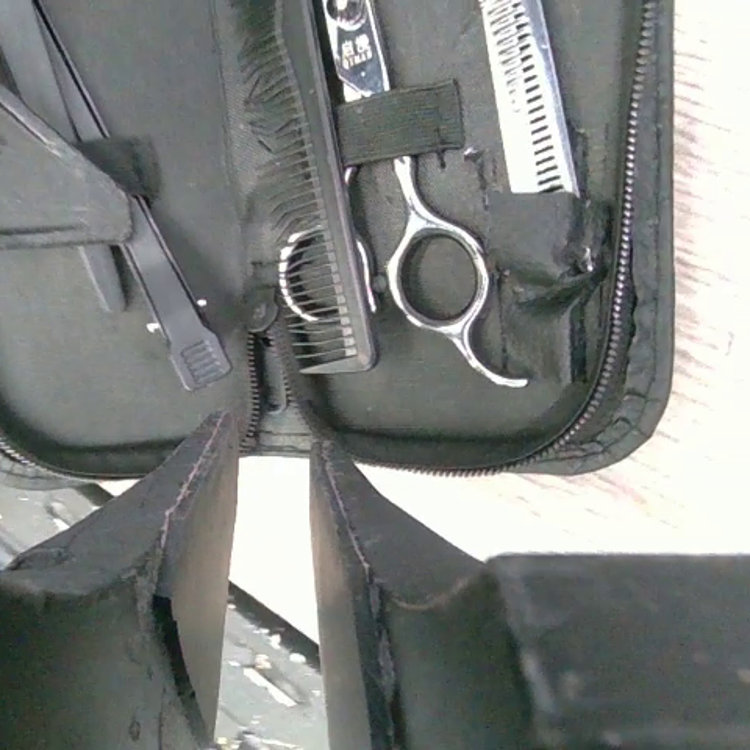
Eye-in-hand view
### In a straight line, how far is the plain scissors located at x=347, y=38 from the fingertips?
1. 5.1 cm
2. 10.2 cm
2

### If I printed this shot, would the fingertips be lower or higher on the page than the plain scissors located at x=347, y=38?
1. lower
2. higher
1

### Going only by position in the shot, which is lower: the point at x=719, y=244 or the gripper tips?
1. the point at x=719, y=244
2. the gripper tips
2

